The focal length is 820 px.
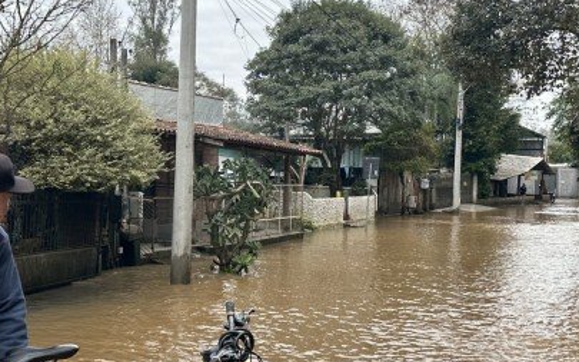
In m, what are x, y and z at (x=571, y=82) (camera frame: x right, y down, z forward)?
(5.65, -1.97, 16.54)

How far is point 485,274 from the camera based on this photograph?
16.4m

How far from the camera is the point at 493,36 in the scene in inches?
749

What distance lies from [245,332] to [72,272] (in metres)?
10.6

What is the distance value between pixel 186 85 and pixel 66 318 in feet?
16.0

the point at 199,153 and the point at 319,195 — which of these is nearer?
the point at 199,153

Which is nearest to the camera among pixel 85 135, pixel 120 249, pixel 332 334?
pixel 332 334

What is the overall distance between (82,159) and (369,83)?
22.0 metres

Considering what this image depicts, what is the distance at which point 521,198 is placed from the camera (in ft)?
201

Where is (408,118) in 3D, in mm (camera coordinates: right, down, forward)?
(4922, -2594, 34086)

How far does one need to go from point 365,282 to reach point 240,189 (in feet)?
9.42

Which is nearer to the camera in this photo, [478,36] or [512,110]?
[478,36]

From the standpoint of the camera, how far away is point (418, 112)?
34854 mm

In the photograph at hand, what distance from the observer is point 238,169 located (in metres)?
15.7

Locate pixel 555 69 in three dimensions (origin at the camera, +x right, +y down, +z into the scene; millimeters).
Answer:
(6232, -2603, 19326)

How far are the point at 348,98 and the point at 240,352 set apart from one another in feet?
97.4

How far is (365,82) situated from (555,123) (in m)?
9.39

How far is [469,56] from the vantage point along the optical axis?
19.3 metres

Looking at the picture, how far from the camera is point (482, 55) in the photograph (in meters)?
19.2

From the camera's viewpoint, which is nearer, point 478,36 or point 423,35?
point 478,36

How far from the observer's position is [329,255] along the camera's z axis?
19.9m

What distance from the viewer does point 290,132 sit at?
1382 inches

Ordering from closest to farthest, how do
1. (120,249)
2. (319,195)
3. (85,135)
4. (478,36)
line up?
(85,135) → (120,249) → (478,36) → (319,195)
